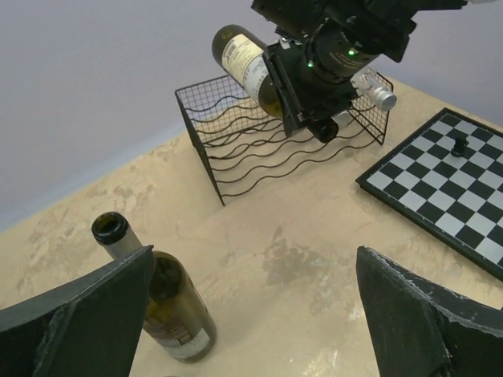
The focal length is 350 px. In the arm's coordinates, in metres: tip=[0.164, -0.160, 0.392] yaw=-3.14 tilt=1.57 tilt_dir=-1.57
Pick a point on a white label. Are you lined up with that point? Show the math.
White label: pixel (186, 350)
Going straight down, the gripper lands: below the image
Gap right in the image ≈ -0.126 m
Gap up in the image ≈ 0.061 m
Image right, in the arm's axes = (cos(yaw), sin(yaw)) = (cos(-3.14), sin(-3.14)) = (-1.000, -0.002)
Image up, in the arm's axes = (-sin(yaw), cos(yaw)) = (0.002, -1.000)
Move = gap right · image right + gap up · image up = -0.126 · (-1.000, -0.002) + 0.061 · (0.002, -1.000) = (0.126, -0.061) m
Target = tip + move = (0.164, -0.160) + (0.126, -0.061) = (0.290, -0.221) m
Distance to move = √(0.126² + (-0.061)²) = 0.140 m
Lined up (within 0.02 m)? 0.140 ≥ 0.02, so no
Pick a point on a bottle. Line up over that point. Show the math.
Bottle: pixel (179, 325)
Going straight down, the gripper lands: below the image
Gap right in the image ≈ -0.116 m
Gap up in the image ≈ 0.067 m
Image right, in the arm's axes = (cos(yaw), sin(yaw)) = (cos(-3.14), sin(-3.14)) = (-1.000, -0.002)
Image up, in the arm's axes = (-sin(yaw), cos(yaw)) = (0.002, -1.000)
Move = gap right · image right + gap up · image up = -0.116 · (-1.000, -0.002) + 0.067 · (0.002, -1.000) = (0.116, -0.067) m
Target = tip + move = (0.164, -0.160) + (0.116, -0.067) = (0.280, -0.227) m
Distance to move = √(0.116² + (-0.067)²) = 0.134 m
Already lined up (within 0.02 m)? 0.134 ≥ 0.02, so no
